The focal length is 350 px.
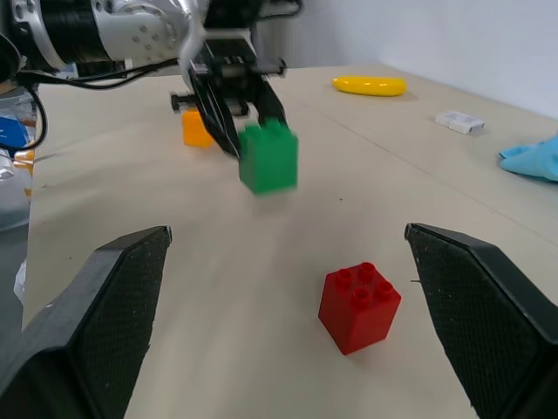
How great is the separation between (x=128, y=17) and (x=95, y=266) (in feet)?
0.89

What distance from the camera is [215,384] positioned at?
0.590 ft

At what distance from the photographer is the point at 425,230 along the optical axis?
0.09 meters

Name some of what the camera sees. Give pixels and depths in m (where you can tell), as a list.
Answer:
- held green cube (268, 157): 0.238 m
- red cube (359, 307): 0.181 m
- orange-yellow cube (196, 129)

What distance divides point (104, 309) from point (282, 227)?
23.4cm

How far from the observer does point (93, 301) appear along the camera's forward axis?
0.06 metres

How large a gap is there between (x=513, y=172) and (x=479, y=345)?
1.406 feet

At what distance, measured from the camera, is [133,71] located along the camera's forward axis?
0.33 meters

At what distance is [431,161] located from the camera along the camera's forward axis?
42.6cm

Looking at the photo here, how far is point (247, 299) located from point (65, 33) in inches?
9.82

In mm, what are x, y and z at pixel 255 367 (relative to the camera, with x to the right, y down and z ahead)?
(-10, 88, 189)

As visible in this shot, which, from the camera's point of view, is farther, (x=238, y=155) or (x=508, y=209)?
(x=508, y=209)

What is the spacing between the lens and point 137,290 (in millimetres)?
78

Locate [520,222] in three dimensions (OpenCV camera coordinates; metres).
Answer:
(0.230, 0.013, 0.319)

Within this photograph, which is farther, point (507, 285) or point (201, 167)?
point (201, 167)

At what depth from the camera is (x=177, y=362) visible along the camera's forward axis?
0.622ft

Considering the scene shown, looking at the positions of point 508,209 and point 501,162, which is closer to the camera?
point 508,209

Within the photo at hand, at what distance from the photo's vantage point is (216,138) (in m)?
0.27
